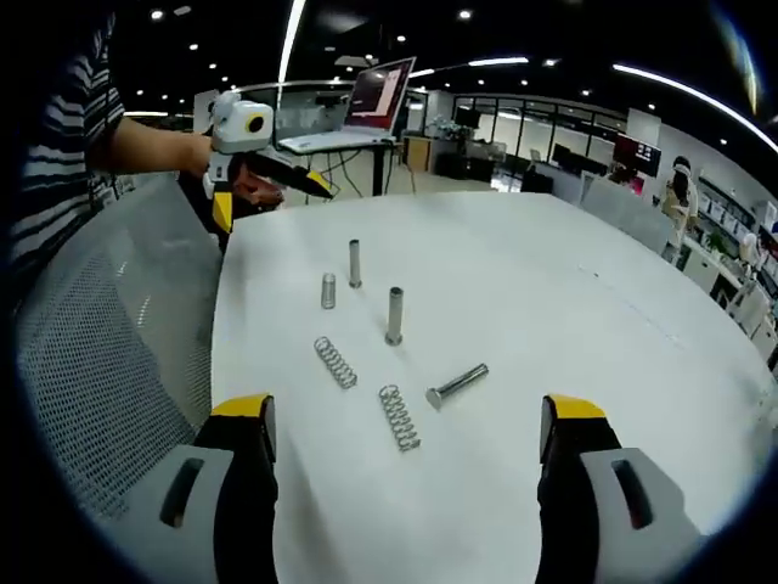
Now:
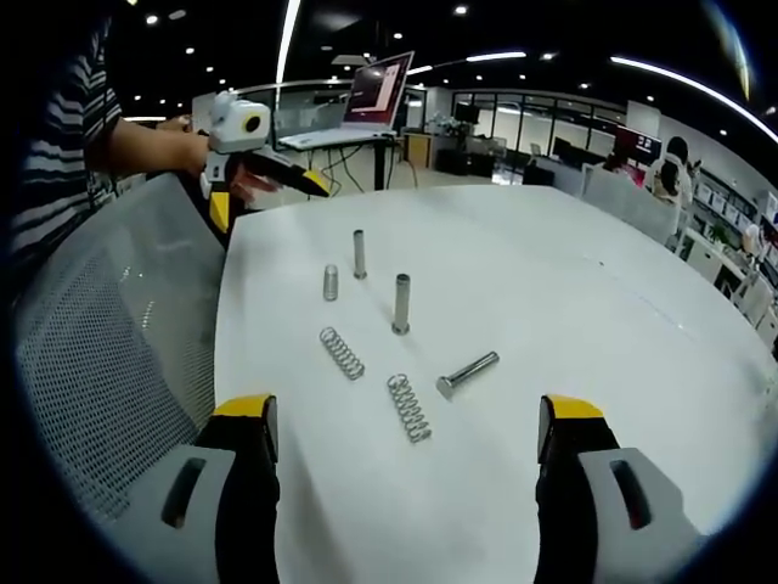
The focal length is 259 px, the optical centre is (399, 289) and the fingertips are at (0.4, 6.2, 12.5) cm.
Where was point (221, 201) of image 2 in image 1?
[224, 201]
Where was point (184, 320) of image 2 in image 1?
[182, 321]
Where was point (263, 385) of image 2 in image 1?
[260, 387]
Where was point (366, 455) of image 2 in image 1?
[358, 462]
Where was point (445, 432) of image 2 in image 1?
[434, 442]
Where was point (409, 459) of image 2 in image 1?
[400, 467]
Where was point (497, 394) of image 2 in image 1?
[486, 405]
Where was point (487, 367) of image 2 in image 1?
[476, 379]
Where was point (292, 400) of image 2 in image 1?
[289, 408]
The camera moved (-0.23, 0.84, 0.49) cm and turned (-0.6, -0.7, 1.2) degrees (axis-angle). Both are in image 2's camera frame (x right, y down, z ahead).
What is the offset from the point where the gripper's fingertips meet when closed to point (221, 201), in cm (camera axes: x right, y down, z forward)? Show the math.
Same point in image 1: (224, 201)
Lens distortion: too large to triangulate
Estimated depth ≈ 21.0 cm
Right of the camera ≈ -18.3 cm
Down from the camera ≈ -9.1 cm
From the fingertips = (right, down, depth) - fingertips = (-18.3, -9.1, 21.0) - (0.4, 6.2, 12.5) = (-18.7, -15.3, 8.5) cm
Between the fingers? no
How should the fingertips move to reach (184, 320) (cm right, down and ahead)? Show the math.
Same point in image 1: (182, 321)
Lens distortion: too large to triangulate
Estimated depth ≈ 21.2 cm
Right of the camera ≈ -23.9 cm
Down from the camera ≈ 3.5 cm
From the fingertips = (right, down, depth) - fingertips = (-23.9, 3.5, 21.2) - (0.4, 6.2, 12.5) = (-24.3, -2.7, 8.7) cm
Between the fingers? no
